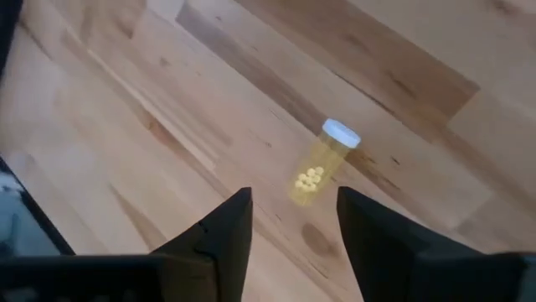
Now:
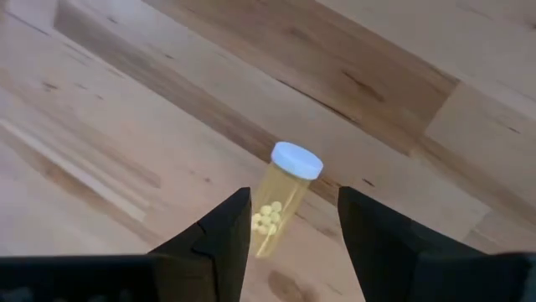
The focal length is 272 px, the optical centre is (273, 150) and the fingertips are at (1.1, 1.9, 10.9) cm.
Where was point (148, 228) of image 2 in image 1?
[216, 177]
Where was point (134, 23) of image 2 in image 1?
[232, 21]
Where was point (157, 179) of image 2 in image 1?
[230, 140]
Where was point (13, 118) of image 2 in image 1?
[133, 82]
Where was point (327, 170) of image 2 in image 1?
[363, 146]
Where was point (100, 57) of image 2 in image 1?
[205, 44]
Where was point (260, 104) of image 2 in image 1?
[317, 89]
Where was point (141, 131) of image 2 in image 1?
[224, 102]
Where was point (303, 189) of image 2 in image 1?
[341, 159]
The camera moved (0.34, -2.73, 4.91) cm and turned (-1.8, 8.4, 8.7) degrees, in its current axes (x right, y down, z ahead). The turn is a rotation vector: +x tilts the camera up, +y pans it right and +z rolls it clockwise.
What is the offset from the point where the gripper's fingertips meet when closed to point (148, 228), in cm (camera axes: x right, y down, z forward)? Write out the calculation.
In image 1: (216, 177)
Lens distortion: small
Corrected for the turn = (216, 177) rotated by (1.8, -8.4, -8.7) degrees = (178, 181)
Parallax in y = 181 - 228 = -47 px
Pixels from centre = 181 - 150 = 31 px
Depth = (focal length * move down - pixels from centre * move ahead) / parallax = (272 * (-2.73) - 31 * 4.91) / (-47) = (-742.56 - 152.21) / (-47) = -894.77 / (-47) = 19.0 cm
Right of the camera = (x - centre x) * depth / focal length = (148 - 273) * 19.0 / 272 = -8.7 cm
Down from the camera = (y - centre y) * depth / focal length = (228 - 150) * 19.0 / 272 = 5.4 cm
Offset = (right, down, depth) - fingertips = (-8.7, 5.4, 19.0) - (1.1, 1.9, 10.9) = (-9.8, 3.5, 8.1) cm
Between the fingers? no
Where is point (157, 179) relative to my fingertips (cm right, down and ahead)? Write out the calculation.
In image 1: (230, 140)
Lens distortion: small
Corrected for the turn = (230, 140) rotated by (1.8, -8.4, -8.7) degrees = (186, 141)
Parallax in y = 141 - 179 = -38 px
Pixels from centre = 141 - 150 = -9 px
Depth = (focal length * move down - pixels from centre * move ahead) / parallax = (272 * (-2.73) - (-9) * 4.91) / (-38) = (-742.56 - (-44.19)) / (-38) = -698.37 / (-38) = 18.4 cm
Right of the camera = (x - centre x) * depth / focal length = (157 - 273) * 18.4 / 272 = -7.8 cm
Down from the camera = (y - centre y) * depth / focal length = (179 - 150) * 18.4 / 272 = 2.0 cm
Offset = (right, down, depth) - fingertips = (-7.8, 2.0, 18.4) - (1.1, 1.9, 10.9) = (-8.9, 0.1, 7.5) cm
Between the fingers? no
